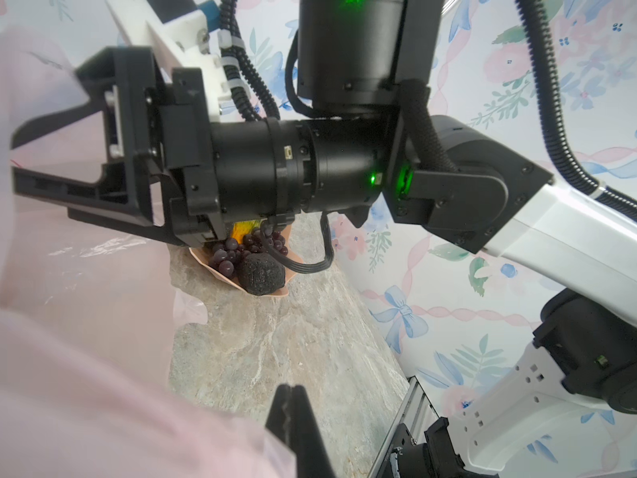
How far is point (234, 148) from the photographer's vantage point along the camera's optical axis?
0.455 ft

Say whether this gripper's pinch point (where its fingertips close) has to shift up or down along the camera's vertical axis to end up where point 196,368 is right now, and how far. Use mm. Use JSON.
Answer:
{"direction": "down", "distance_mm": 89}

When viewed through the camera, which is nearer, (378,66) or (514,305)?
(378,66)

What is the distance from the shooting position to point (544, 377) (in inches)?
12.15

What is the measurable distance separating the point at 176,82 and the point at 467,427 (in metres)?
0.497

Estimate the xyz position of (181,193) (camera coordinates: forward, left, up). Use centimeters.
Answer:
(12.7, 6.8, 2.1)

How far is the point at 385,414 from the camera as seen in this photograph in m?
0.553

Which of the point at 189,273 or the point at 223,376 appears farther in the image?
the point at 189,273

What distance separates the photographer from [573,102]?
623 mm

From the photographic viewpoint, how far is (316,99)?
5.85 inches

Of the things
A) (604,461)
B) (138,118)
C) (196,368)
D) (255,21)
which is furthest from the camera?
(604,461)

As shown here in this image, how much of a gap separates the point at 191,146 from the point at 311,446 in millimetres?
115

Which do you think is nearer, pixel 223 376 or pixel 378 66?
pixel 378 66

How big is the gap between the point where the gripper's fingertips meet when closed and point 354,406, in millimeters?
463

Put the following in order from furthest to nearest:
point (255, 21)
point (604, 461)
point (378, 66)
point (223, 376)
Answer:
1. point (604, 461)
2. point (255, 21)
3. point (223, 376)
4. point (378, 66)

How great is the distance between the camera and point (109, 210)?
0.337 feet

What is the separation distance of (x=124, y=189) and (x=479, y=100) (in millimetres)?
825

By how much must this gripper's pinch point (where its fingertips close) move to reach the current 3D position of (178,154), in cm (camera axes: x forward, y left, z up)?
(2.0, 5.4, 8.7)

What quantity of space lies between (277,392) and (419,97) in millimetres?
147

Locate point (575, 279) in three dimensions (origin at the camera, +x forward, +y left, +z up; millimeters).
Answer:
(220, -193, -29)

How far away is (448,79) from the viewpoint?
744mm

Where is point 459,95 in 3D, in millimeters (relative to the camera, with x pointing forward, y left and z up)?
(731, -359, 345)

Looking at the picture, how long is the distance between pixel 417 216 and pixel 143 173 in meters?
0.147

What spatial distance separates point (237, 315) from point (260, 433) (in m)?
0.343

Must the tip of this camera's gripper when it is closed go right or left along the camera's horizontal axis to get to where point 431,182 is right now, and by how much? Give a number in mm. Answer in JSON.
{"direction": "right", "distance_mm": 70}

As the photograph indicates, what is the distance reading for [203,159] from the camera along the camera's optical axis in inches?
4.63

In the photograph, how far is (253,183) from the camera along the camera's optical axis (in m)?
0.144
